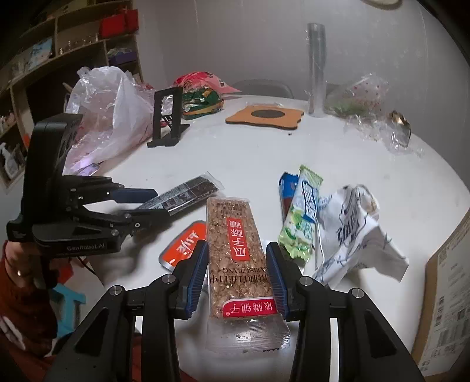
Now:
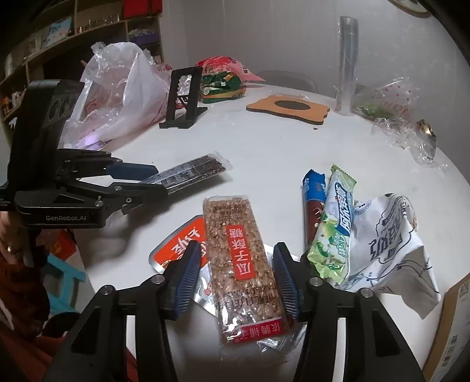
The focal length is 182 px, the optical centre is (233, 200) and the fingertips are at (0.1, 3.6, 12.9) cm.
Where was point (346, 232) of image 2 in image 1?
[311, 220]
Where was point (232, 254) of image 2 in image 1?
[230, 239]
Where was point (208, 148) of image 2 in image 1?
[199, 168]
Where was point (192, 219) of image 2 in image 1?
[192, 224]
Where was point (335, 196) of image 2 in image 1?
[302, 191]
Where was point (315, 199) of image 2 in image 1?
[290, 197]
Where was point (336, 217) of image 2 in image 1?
[303, 208]
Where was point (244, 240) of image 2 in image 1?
[241, 231]
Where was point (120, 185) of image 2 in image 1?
[129, 213]
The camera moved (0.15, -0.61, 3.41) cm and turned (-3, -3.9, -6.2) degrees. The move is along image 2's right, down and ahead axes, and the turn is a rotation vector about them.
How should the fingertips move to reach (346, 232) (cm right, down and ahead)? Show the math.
Same point in image 1: (311, 220)
Lens distortion: too large to triangulate
Estimated depth ≈ 11.8 cm
Right of the camera ≈ 8.6 cm
Down from the camera ≈ 2.5 cm
From the fingertips = (right, down, depth) − fingertips = (8.6, 2.5, 11.8) − (0.1, 3.6, 12.9) = (8.5, -1.1, -1.1) cm
If I closed now, would that point be between the fingertips? no
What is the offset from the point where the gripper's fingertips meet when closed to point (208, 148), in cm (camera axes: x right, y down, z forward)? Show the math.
Same point in image 1: (199, 168)
Lens distortion: small
Corrected for the turn = (199, 168) rotated by (3, 3.9, 6.2) degrees = (216, 156)
Shift in x = 216 − 208 = 8 px, too small to triangulate
Estimated depth ≈ 26.3 cm
Right of the camera ≈ -3.8 cm
Down from the camera ≈ -7.7 cm
From the fingertips = (right, down, depth) − fingertips = (-3.8, -7.7, 26.3) − (0.1, 3.6, 12.9) = (-3.9, -11.3, 13.4) cm
If I closed now, would that point be between the fingertips? no
